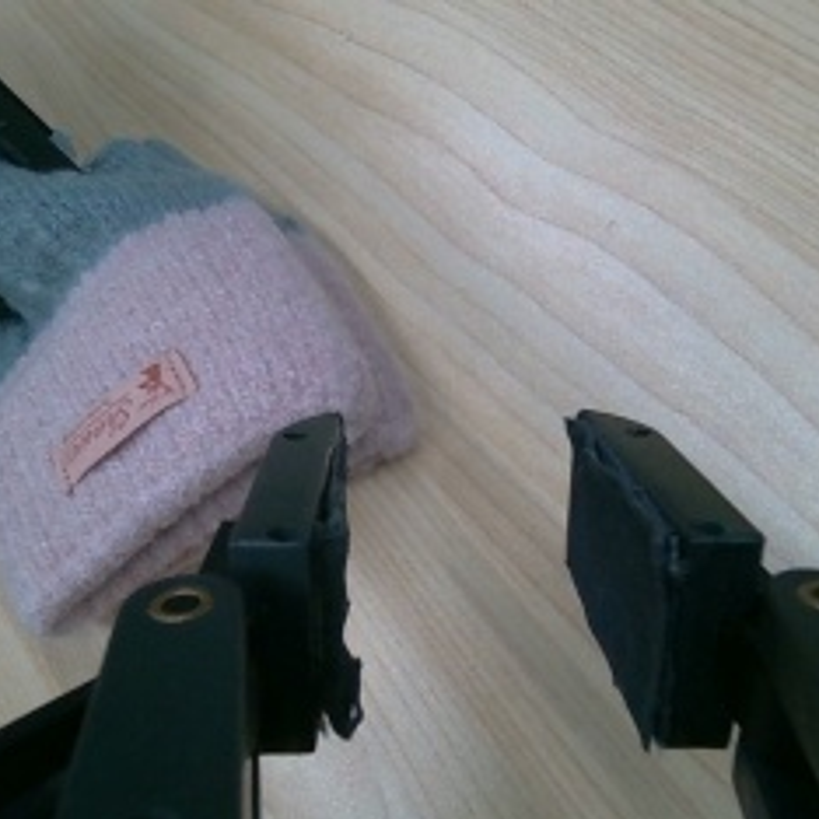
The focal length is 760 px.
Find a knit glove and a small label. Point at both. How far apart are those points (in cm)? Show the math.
Knit glove: at (190, 337), depth ≈ 15.0 cm
Small label: at (162, 386), depth ≈ 14.7 cm
Gap across the image ≈ 1.1 cm
Depth gap = 15.0 - 14.7 = 0.3 cm
Total distance = sqrt(gap across the image^2 + depth gap^2) = sqrt(1.1^2 + 0.3^2) = 1.1 cm
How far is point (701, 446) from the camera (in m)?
0.15
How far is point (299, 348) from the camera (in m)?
0.15
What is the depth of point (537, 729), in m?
0.14
